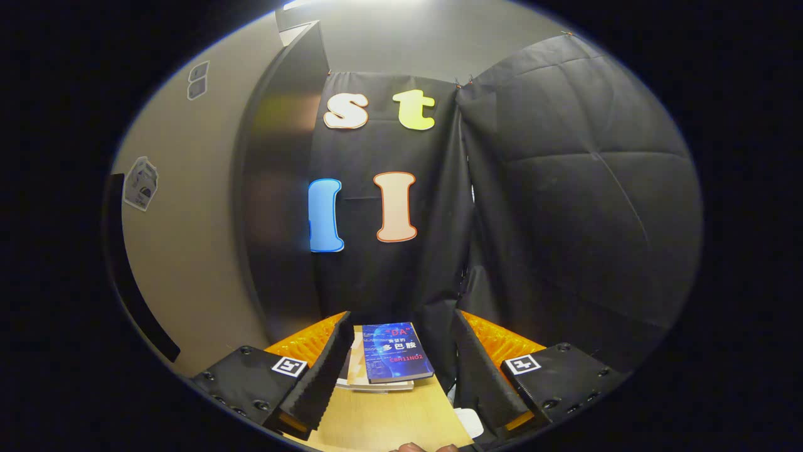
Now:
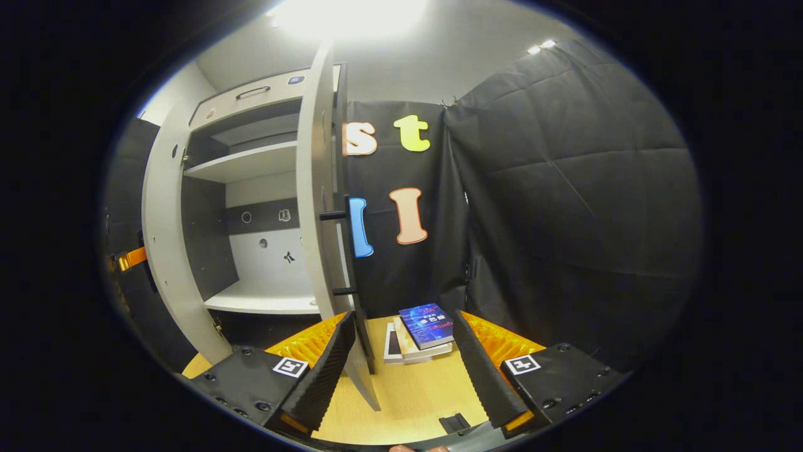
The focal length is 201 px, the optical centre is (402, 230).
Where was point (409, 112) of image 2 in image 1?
[414, 87]
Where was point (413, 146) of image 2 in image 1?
[413, 123]
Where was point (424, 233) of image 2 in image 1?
[413, 231]
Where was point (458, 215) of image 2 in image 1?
[460, 213]
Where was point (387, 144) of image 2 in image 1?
[380, 119]
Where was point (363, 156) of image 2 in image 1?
[348, 130]
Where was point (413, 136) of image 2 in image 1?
[415, 112]
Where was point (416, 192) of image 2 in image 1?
[409, 178]
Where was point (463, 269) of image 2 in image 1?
[456, 280]
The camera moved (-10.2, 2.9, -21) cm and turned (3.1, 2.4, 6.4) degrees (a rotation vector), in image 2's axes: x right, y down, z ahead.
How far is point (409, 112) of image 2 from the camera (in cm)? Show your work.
In image 1: (414, 87)
Lens distortion: too large to triangulate
Depth by eye: about 101.3 cm
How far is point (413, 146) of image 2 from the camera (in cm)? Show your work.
In image 1: (413, 123)
Lens distortion: too large to triangulate
Depth by eye: about 101.4 cm
